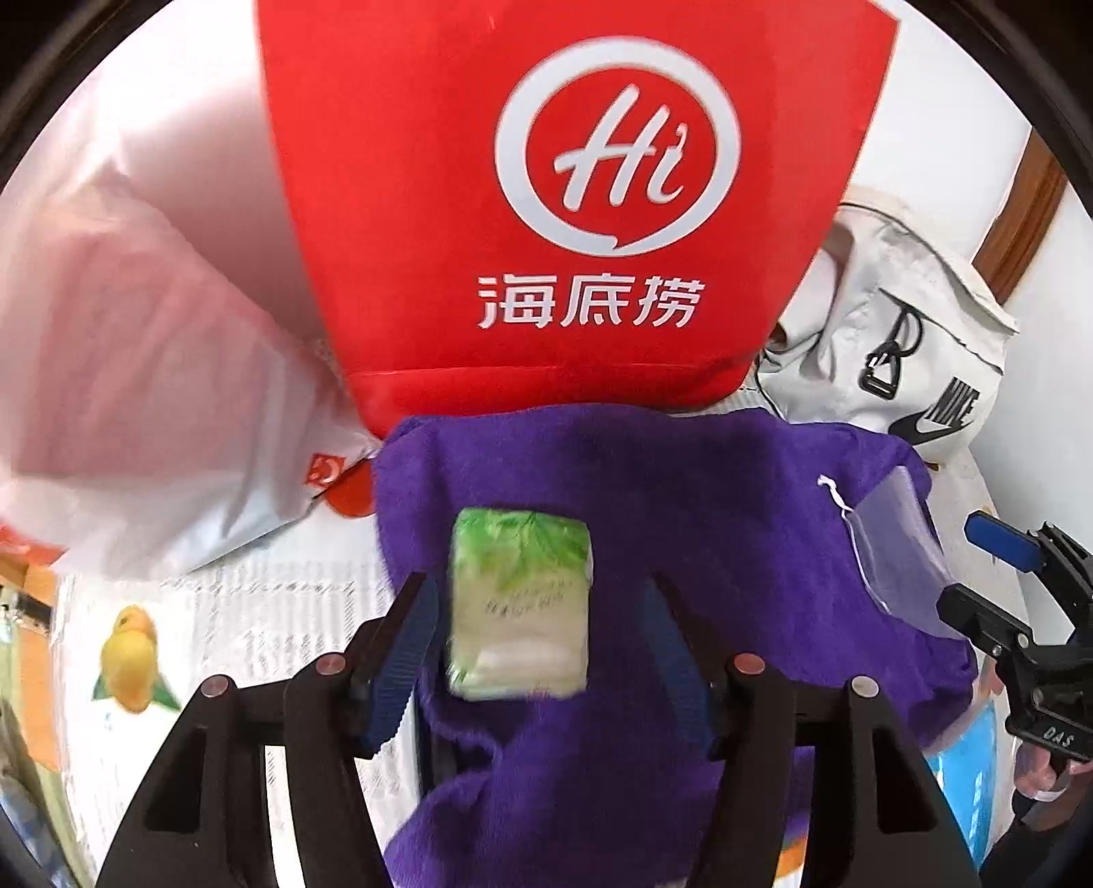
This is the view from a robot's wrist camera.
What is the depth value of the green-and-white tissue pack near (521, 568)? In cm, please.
16.4

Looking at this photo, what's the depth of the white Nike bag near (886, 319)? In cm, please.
18.2

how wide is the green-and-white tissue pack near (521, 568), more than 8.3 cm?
nope

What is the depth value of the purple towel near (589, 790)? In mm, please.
140

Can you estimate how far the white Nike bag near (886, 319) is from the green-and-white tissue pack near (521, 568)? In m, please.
0.261

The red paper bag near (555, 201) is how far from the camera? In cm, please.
11.9

